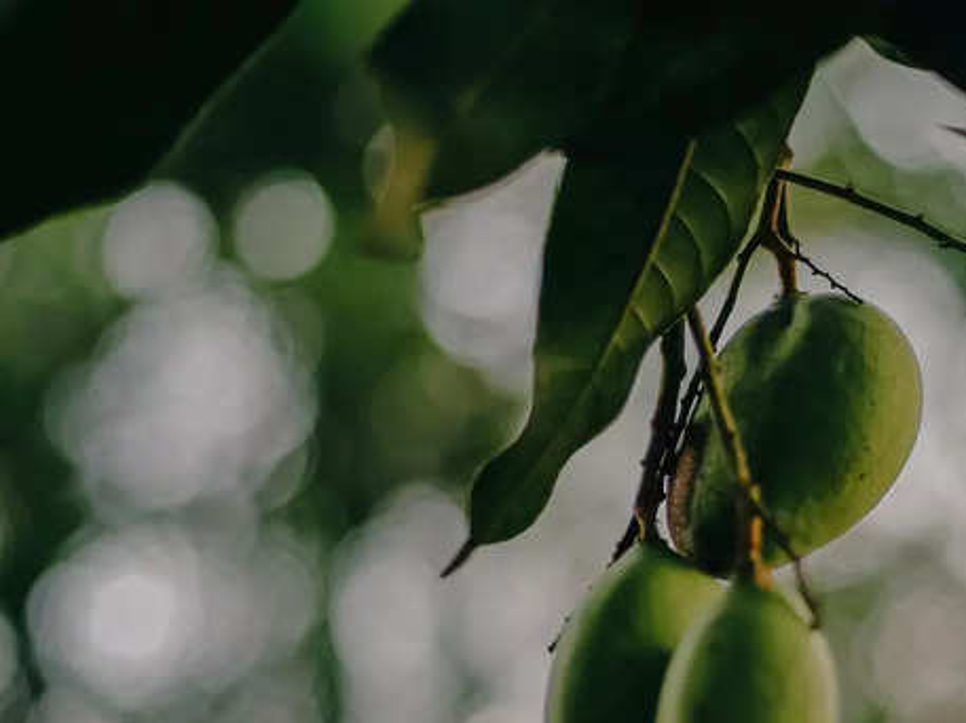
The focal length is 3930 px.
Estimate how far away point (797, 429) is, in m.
1.09
